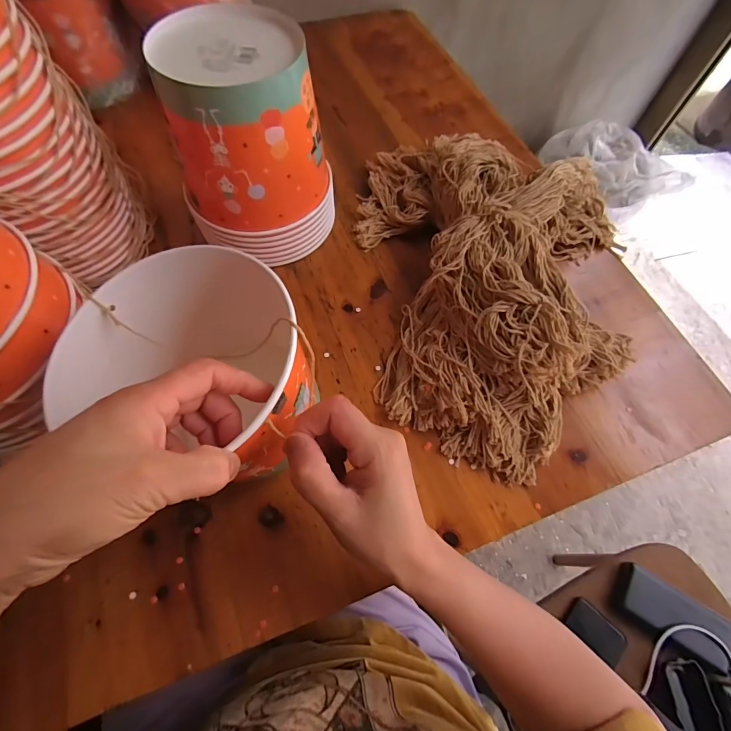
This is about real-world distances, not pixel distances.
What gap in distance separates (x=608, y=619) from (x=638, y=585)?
6.8 cm

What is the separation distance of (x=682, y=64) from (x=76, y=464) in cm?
158.1

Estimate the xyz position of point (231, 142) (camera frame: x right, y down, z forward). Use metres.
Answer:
(-0.114, -0.190, 0.328)

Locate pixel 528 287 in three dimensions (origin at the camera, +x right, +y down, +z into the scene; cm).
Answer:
(14.9, -7.1, 35.3)

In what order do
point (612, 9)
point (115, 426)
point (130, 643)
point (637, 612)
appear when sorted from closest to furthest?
point (115, 426) < point (130, 643) < point (637, 612) < point (612, 9)

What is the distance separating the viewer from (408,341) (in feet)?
1.31

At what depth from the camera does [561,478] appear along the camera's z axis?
35.9 centimetres

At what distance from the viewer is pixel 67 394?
0.26 m

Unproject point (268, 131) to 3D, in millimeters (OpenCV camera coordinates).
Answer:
(-83, -201, 330)

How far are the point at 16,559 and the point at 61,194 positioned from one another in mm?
350

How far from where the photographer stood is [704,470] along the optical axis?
1045 mm

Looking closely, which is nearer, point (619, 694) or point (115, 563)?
point (619, 694)

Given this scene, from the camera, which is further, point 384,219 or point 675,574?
point 675,574

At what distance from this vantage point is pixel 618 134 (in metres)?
0.98

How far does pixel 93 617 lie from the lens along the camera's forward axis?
0.31 meters

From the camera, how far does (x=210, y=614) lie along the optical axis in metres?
0.31

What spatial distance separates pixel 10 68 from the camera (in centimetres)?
28.8

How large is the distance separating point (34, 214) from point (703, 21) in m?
1.51

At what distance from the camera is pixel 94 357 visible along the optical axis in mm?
274

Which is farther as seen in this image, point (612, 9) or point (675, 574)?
point (612, 9)

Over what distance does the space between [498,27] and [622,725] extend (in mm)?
1115

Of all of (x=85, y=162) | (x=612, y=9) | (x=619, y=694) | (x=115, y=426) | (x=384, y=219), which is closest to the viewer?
(x=115, y=426)

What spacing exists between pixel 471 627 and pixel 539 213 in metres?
0.39
